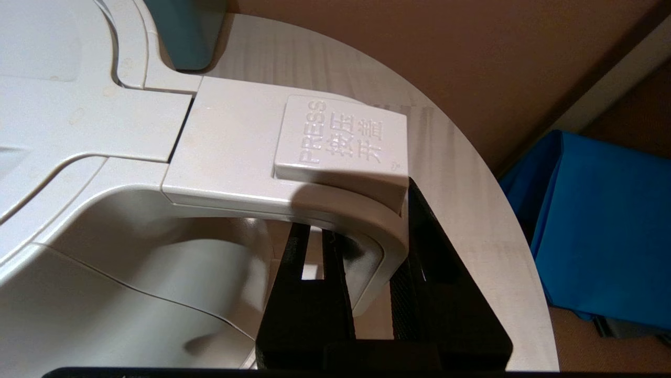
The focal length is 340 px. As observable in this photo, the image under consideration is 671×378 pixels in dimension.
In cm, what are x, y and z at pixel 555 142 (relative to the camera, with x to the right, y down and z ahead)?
(29.8, -6.7, 45.6)

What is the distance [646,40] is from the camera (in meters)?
0.38

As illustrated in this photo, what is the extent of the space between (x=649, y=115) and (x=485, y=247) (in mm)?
402

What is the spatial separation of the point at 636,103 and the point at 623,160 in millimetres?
84

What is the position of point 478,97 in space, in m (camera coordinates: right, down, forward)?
(0.204, -0.134, 0.482)

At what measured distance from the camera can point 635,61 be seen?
404 millimetres

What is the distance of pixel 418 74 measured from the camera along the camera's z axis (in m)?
0.45

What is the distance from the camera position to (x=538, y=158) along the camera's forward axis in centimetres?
48.5

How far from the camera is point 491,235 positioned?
249 mm

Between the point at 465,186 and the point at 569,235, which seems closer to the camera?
the point at 465,186

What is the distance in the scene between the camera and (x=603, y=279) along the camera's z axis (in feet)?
1.45

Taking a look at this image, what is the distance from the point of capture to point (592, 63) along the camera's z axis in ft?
1.36

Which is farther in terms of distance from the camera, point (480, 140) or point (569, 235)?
point (480, 140)

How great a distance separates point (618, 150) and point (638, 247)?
129 mm

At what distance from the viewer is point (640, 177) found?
43.9 centimetres

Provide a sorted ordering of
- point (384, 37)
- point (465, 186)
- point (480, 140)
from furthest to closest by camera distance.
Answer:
1. point (480, 140)
2. point (384, 37)
3. point (465, 186)

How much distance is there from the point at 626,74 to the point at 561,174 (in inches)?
5.81
